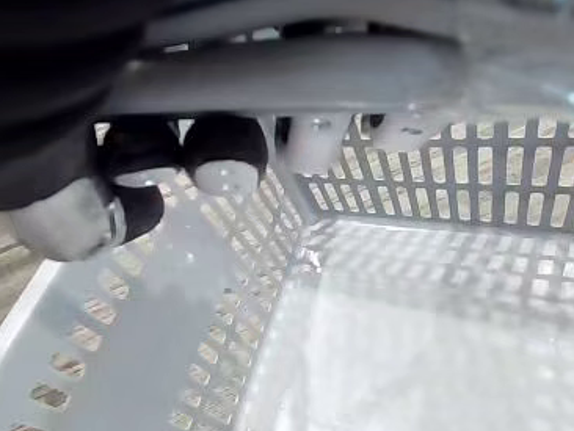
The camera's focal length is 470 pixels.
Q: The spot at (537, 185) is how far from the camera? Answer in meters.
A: Approximately 0.309m.
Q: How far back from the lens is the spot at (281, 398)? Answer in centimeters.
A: It's about 33.7cm away.
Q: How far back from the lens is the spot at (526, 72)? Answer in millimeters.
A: Around 66mm.
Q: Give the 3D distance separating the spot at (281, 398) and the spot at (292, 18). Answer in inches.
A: 12.2in
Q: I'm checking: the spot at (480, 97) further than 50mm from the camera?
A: Yes.
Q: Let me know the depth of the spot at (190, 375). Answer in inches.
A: I'd say 10.6in.
